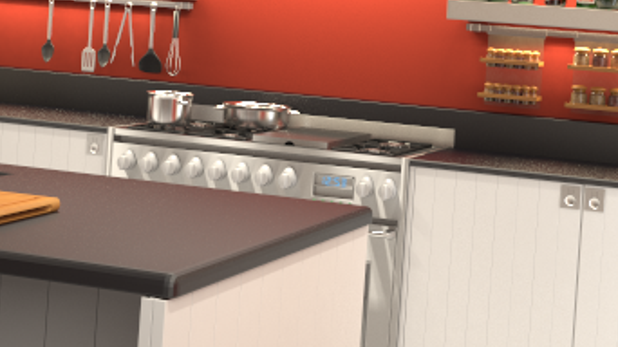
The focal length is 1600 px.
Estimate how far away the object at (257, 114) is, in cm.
703.3
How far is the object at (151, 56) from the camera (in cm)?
753.6
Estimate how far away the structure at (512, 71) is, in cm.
688.1
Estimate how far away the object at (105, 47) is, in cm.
759.9
